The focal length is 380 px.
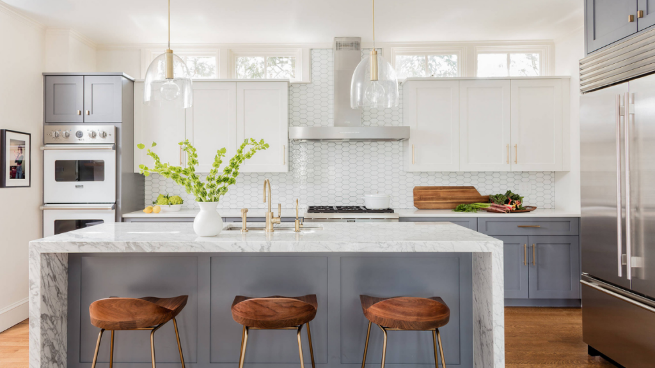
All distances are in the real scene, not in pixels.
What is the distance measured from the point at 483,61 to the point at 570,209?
1.86 meters

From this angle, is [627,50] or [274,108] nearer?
[627,50]

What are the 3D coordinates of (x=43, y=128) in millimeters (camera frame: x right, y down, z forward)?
(-2689, -524, 3596)

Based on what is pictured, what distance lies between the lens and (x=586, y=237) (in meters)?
2.57

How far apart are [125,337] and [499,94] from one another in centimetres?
386

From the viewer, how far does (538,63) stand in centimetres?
425

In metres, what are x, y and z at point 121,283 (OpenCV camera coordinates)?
(-1.16, 0.56, 2.13)

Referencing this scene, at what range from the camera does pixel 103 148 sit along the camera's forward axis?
11.7 feet

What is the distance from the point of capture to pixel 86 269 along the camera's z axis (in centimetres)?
213

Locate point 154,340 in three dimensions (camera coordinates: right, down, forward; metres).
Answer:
(-0.98, 0.88, 2.14)

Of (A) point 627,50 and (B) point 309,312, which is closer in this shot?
(B) point 309,312

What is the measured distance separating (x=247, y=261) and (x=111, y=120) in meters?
2.46

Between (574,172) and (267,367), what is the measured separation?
356cm

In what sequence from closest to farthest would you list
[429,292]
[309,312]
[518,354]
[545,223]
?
[309,312]
[429,292]
[518,354]
[545,223]

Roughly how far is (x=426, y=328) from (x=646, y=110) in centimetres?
172

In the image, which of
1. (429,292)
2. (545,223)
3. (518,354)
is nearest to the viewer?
(429,292)

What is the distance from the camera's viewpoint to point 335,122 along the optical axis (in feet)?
13.2

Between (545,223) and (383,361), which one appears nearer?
(383,361)

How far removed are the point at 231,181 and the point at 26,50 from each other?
9.42ft

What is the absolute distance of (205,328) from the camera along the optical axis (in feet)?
6.95

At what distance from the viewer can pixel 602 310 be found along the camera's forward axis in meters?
2.44

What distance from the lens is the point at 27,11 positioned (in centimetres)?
334

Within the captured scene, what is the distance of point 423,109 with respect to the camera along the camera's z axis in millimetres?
3949
